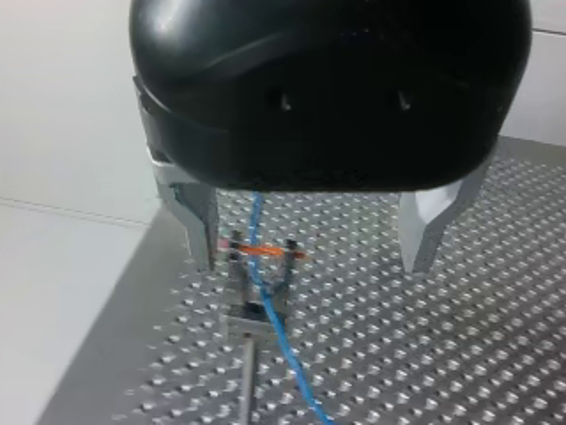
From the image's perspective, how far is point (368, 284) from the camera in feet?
1.566

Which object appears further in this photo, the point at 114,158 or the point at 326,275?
the point at 114,158

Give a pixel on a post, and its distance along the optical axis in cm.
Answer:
(244, 379), 29.9 cm

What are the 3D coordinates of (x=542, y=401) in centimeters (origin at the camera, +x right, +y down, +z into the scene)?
(18.9, 13.7, 39.6)

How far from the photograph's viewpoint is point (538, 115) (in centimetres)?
114.5

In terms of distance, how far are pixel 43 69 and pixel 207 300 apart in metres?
1.110

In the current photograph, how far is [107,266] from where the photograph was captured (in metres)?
1.432

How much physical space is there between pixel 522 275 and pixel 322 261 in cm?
18.9

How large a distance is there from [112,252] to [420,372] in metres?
1.222

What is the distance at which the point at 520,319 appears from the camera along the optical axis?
18.20 inches

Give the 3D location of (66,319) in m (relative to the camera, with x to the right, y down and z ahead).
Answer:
(-0.520, 0.257, 1.277)

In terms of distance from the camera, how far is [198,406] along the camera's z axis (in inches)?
14.25

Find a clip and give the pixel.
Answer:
(260, 266)

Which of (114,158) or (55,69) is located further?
(114,158)

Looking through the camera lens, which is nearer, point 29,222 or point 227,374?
point 227,374

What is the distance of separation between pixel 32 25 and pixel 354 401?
1218 mm

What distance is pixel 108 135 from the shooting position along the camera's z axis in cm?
140.7

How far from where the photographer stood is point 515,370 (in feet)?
1.364

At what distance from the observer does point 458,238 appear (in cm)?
54.8
